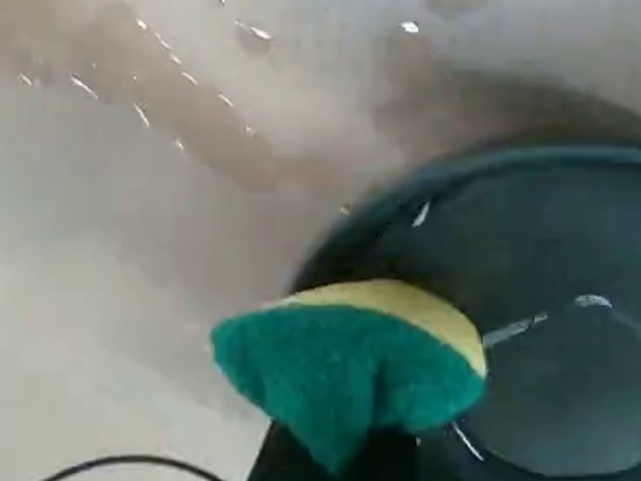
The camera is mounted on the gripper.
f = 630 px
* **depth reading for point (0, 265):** 24.9 cm.
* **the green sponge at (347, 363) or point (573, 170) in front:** The green sponge at (347, 363).
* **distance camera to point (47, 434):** 28.4 cm.
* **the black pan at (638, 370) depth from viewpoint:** 17.2 cm.
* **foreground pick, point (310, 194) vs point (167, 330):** Point (310, 194).
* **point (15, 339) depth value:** 26.4 cm.
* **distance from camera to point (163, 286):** 22.5 cm.
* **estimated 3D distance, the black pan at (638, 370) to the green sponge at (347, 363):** 9.5 cm.
